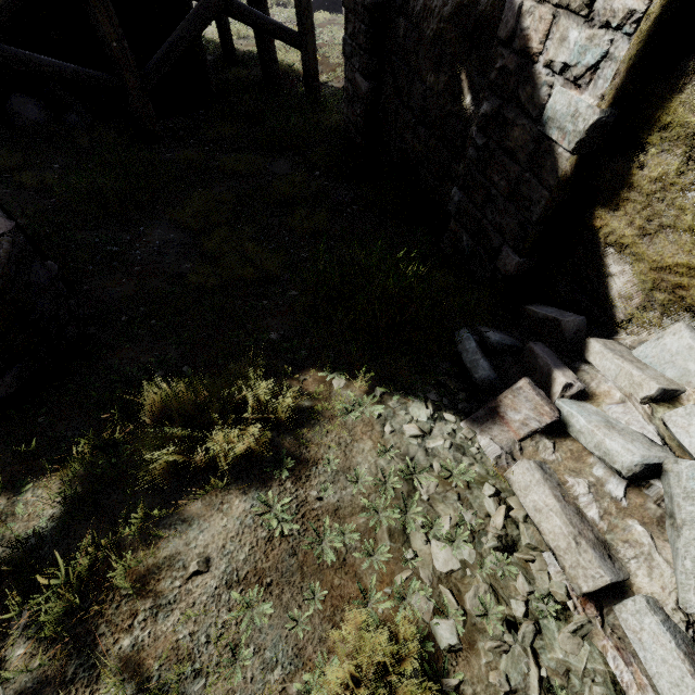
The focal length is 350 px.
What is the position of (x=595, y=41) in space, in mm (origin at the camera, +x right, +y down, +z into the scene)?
(1655, -2039, 2318)

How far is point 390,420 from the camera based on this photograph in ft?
9.07

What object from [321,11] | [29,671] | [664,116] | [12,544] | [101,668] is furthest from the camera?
[321,11]

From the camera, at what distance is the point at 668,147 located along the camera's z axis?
2.32 m

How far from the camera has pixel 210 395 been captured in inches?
108

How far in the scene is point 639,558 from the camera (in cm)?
186

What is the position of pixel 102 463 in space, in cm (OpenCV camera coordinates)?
(-169, 80, 240)

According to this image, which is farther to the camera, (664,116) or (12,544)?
(664,116)

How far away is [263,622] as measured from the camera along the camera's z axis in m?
1.76

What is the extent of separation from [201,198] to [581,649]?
687 centimetres

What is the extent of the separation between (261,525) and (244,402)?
3.09 feet

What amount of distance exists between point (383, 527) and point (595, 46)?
3.45 m

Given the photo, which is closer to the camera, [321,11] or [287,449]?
[287,449]

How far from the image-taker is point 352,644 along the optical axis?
174cm

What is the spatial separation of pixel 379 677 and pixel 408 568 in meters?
0.50

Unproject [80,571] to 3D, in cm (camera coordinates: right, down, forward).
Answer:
(-147, 123, 191)

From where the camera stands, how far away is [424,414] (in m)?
2.82

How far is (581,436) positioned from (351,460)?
60.9 inches

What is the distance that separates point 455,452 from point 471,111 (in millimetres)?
3836

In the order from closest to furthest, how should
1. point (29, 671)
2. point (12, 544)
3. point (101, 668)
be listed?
point (101, 668) < point (29, 671) < point (12, 544)

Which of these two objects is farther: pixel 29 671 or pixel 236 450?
pixel 236 450

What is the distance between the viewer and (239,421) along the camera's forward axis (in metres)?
2.73

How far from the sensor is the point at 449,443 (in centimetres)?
259
